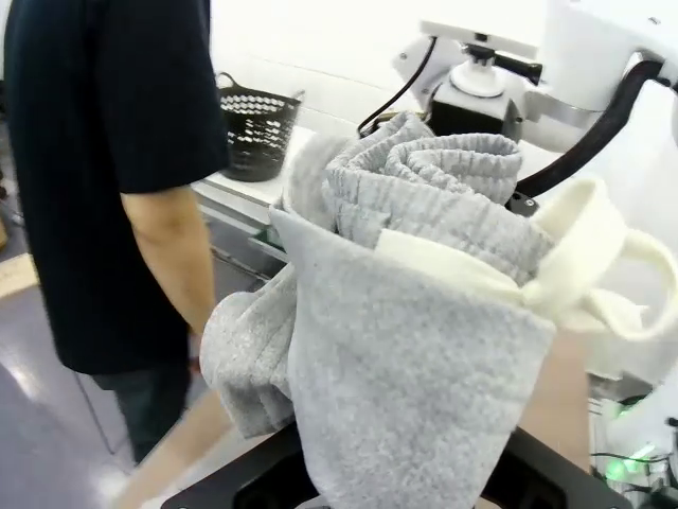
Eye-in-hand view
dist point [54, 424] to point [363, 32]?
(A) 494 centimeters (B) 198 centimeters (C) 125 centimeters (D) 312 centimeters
(B) 198 centimeters
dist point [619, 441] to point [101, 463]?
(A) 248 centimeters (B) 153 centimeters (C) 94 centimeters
(B) 153 centimeters
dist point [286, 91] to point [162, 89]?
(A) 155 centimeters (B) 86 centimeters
(A) 155 centimeters
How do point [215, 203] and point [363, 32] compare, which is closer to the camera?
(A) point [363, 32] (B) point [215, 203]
(A) point [363, 32]
